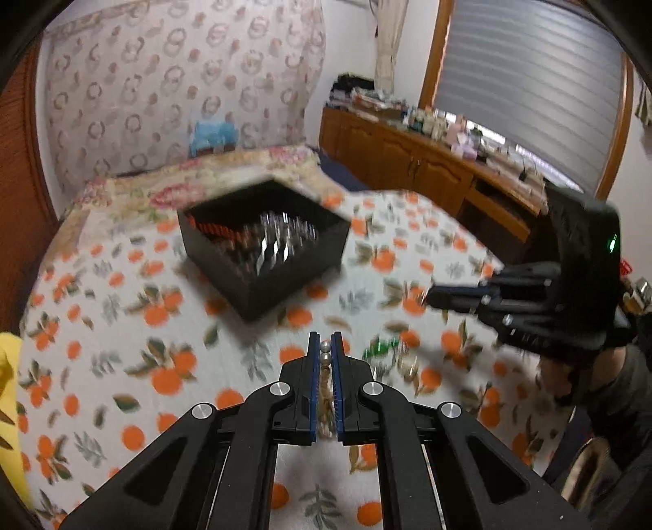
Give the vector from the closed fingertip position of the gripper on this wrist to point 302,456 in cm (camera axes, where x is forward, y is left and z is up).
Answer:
(0.7, 1.6, -8.5)

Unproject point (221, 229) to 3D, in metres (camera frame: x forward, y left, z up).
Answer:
(0.269, 0.121, 0.055)

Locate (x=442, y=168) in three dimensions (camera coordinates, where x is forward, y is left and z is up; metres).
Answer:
(1.216, -0.661, 0.616)

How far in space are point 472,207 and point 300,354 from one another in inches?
56.88

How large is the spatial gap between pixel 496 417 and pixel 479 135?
1.694 m

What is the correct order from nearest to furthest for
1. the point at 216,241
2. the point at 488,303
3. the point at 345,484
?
the point at 345,484
the point at 488,303
the point at 216,241

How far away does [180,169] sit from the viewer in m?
1.050

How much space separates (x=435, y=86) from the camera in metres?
1.392

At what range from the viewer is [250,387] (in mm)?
167

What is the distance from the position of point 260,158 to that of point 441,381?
1345 millimetres

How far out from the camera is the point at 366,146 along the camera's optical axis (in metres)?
1.657

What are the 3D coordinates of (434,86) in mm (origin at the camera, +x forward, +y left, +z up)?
(1392, -846, 1491)

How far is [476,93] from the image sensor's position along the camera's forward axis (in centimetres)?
117.0

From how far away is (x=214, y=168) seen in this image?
1093mm

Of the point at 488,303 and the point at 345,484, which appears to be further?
the point at 488,303

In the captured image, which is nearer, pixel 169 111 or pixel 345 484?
pixel 345 484

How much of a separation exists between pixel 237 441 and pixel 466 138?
1.609 m

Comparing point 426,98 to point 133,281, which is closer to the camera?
point 133,281

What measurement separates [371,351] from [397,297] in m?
0.076

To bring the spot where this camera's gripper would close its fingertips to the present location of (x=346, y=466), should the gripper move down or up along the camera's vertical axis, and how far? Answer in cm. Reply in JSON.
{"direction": "down", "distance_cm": 9.4}

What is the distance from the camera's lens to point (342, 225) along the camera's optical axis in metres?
0.231

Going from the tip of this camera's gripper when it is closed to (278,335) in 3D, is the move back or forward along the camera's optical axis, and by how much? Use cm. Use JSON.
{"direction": "forward", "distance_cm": 7.3}

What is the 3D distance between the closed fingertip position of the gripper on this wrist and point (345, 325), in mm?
93

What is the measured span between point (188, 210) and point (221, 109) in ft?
6.270

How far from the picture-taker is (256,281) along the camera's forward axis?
17.5cm

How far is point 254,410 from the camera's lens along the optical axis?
0.222ft

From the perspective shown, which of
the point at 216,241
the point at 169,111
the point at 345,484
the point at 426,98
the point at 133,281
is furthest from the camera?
the point at 426,98
